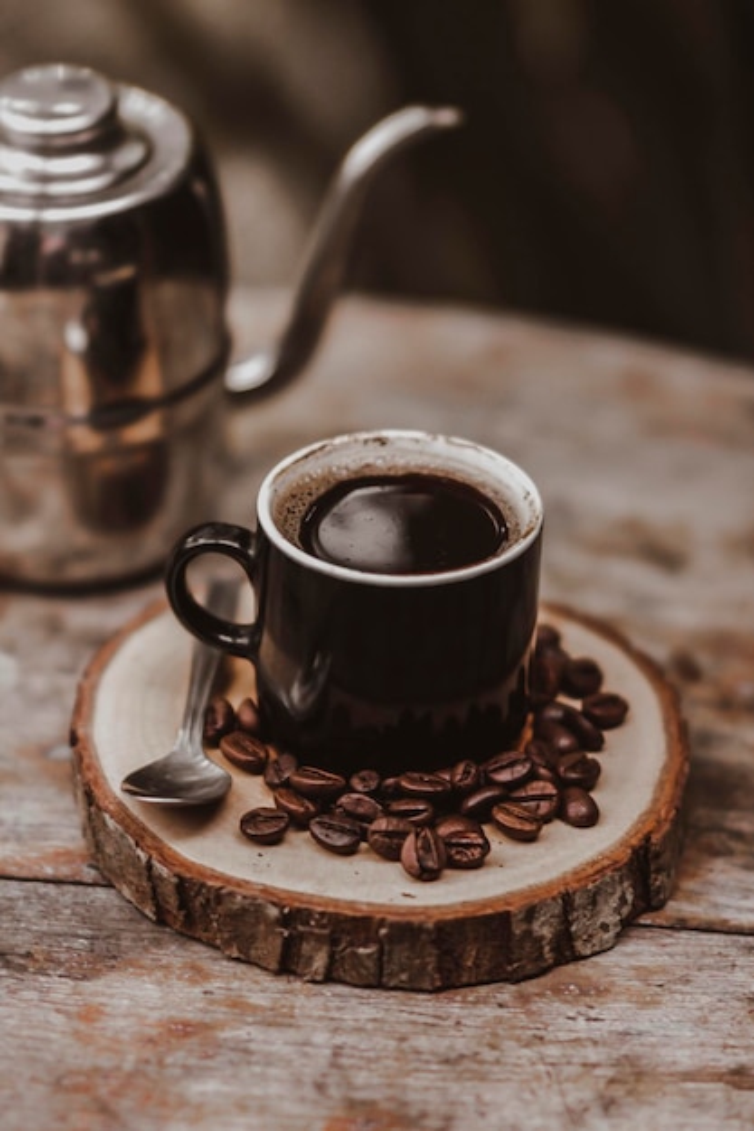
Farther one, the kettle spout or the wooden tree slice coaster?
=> The kettle spout
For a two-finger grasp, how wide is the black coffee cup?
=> 7.6 centimetres
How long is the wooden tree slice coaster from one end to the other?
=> 12.9 centimetres
